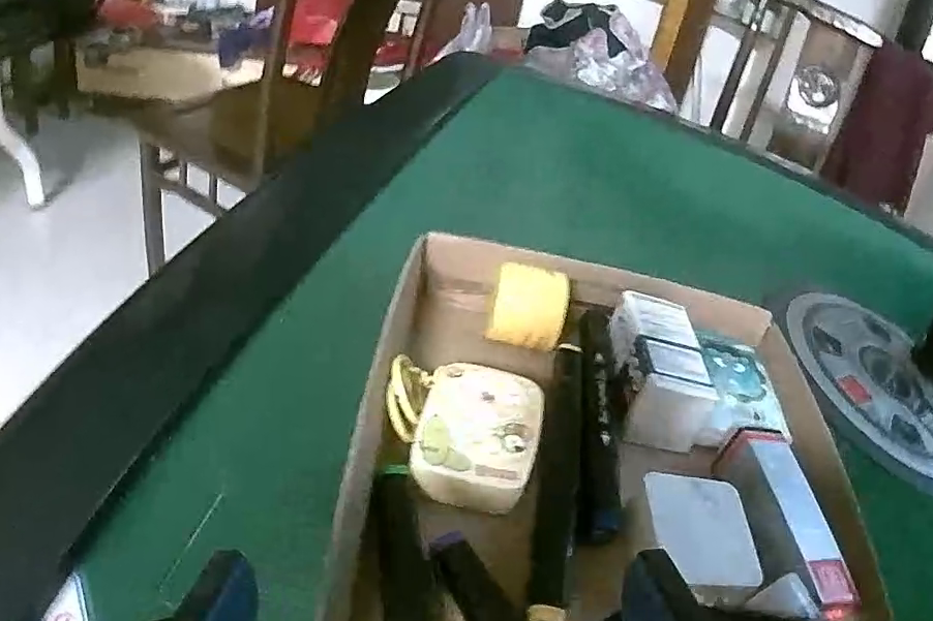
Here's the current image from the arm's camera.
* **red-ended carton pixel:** <793, 516>
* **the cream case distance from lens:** 232 mm
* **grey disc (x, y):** <884, 403>
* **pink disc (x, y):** not in the image
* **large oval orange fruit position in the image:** not found
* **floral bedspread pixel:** not in frame
